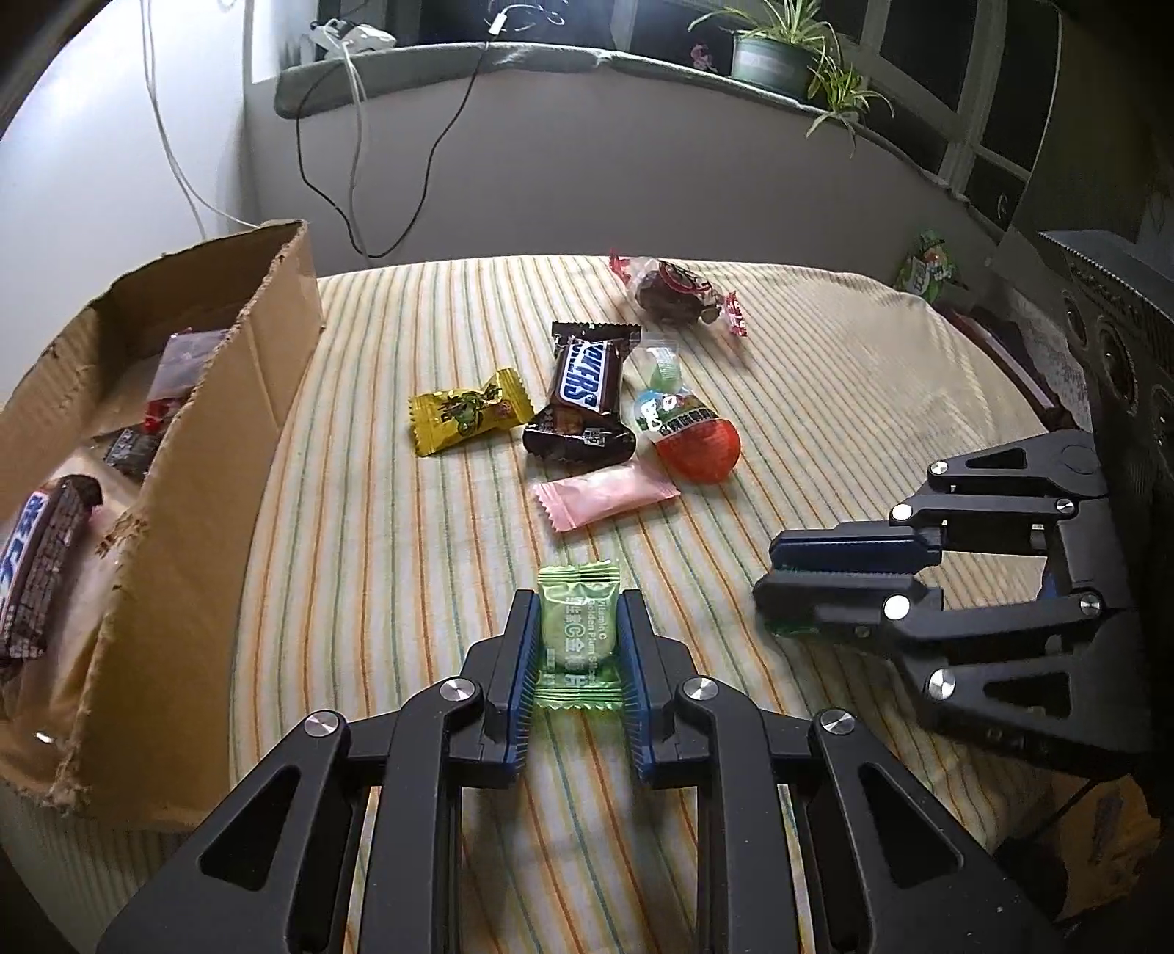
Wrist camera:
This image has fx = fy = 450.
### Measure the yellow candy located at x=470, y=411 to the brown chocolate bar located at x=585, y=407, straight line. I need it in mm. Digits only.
44

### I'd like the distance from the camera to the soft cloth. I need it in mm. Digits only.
231

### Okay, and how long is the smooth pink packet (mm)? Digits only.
47

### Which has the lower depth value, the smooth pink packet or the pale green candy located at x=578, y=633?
pale green candy

